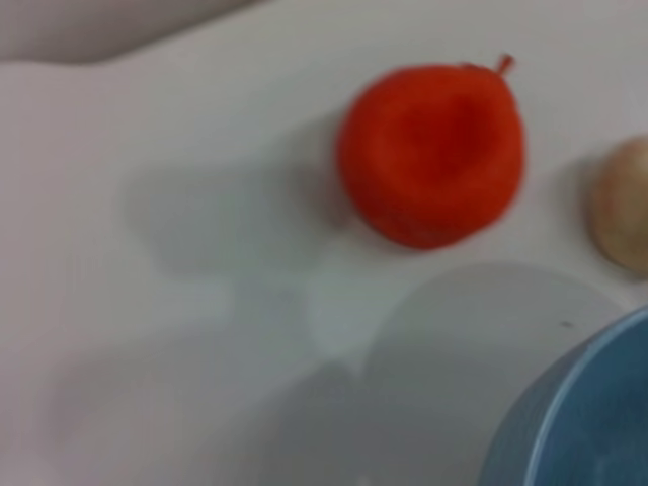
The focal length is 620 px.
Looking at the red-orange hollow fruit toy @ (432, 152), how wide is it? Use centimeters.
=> Roughly 7.8 centimeters.
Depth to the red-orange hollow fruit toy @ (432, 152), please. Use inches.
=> Depth: 10.0 inches.
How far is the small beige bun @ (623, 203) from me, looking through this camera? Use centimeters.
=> The depth is 27.8 centimeters.
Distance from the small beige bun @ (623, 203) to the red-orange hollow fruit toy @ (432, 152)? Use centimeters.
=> Looks like 9.4 centimeters.
